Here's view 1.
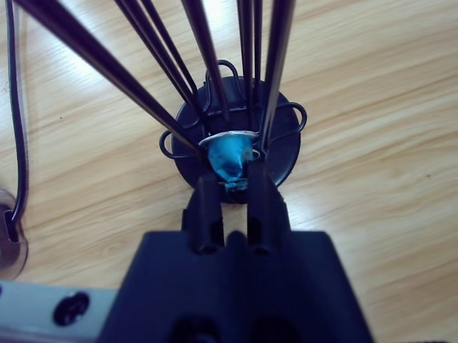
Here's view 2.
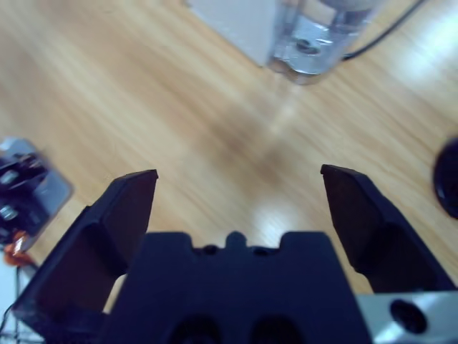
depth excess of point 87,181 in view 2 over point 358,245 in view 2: 0.191 meters
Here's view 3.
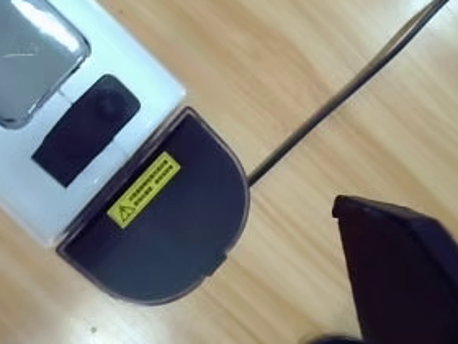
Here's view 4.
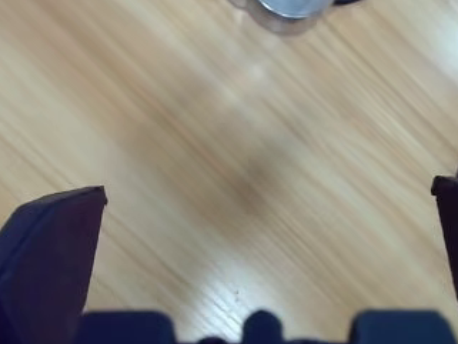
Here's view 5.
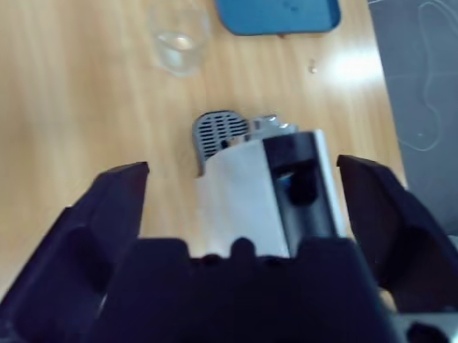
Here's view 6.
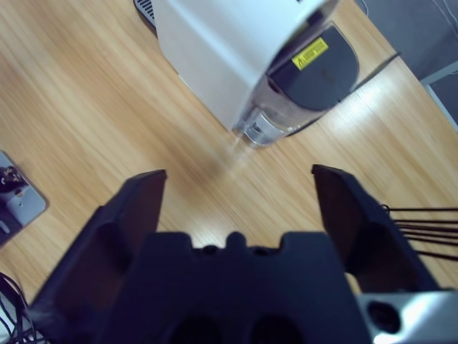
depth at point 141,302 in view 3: 0.246 meters
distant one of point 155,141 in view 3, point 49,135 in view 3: point 155,141 in view 3
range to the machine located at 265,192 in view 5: 0.202 meters
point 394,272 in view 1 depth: 0.169 meters
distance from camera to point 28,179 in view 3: 0.196 meters
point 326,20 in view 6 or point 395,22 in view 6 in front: point 326,20 in view 6
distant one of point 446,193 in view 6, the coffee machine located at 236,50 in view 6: point 446,193 in view 6
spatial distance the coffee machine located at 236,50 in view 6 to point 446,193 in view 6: 0.537 meters
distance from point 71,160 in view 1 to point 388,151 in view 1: 0.284 meters
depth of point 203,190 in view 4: 0.310 meters
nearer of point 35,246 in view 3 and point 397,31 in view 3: point 35,246 in view 3
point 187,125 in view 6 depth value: 0.349 meters
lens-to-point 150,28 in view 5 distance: 0.399 meters
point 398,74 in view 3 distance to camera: 0.498 meters
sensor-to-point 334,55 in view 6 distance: 0.218 meters
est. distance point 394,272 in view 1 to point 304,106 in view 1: 0.156 meters
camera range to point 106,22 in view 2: 0.280 meters
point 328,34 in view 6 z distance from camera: 0.220 meters
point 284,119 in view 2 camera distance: 0.259 meters
